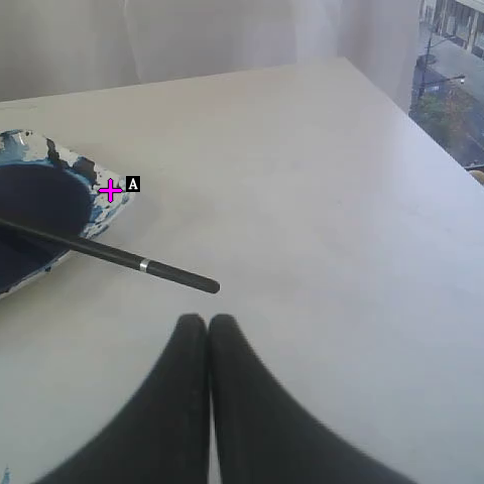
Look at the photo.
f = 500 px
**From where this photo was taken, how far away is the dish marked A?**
approx. 17.9 inches

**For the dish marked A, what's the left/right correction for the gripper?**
left: 3.1 inches

